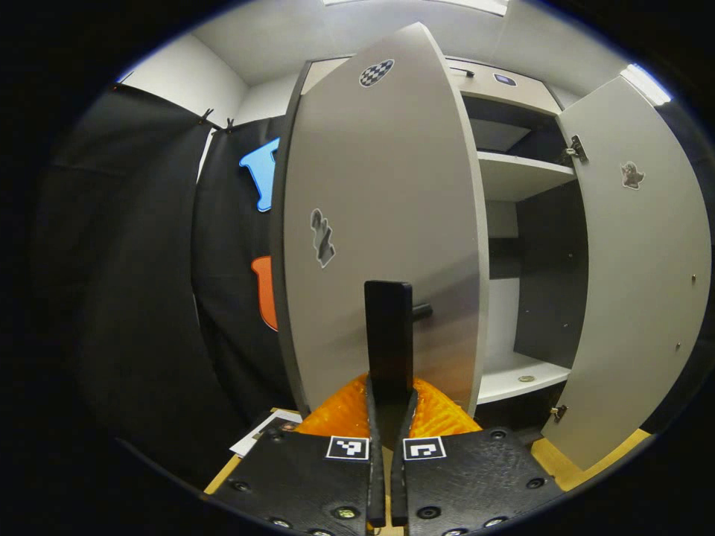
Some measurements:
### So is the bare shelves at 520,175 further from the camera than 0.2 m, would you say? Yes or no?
yes

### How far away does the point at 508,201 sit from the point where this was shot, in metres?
0.501 m

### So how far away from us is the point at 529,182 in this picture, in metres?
0.342 m

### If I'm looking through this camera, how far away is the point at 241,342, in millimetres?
776 mm

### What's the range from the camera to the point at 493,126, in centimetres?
36.7 cm

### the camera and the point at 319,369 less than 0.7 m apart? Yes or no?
yes

